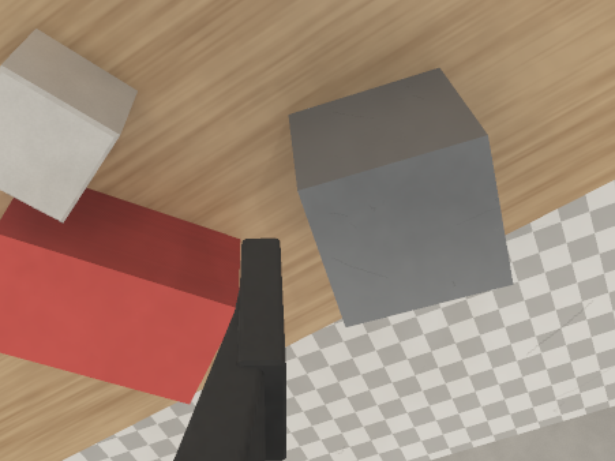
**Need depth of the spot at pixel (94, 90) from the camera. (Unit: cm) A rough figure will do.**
approximately 18 cm

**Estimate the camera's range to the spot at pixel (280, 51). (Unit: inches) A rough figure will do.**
approximately 8 in

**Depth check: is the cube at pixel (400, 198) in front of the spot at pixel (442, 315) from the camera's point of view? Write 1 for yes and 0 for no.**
1

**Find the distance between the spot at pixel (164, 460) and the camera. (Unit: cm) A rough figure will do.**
approximately 30 cm

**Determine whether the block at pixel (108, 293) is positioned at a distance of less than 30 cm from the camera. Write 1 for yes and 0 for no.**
1

